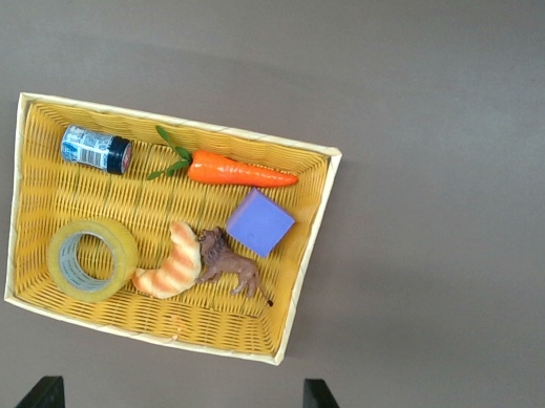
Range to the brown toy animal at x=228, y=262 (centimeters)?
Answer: 55.3 cm.
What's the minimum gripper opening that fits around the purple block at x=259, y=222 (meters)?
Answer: 0.067 m.
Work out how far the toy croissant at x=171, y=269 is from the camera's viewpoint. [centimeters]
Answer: 56.3 cm.
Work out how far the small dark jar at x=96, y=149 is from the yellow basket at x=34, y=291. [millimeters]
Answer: 227 mm.
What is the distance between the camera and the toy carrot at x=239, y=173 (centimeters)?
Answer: 52.8 cm.
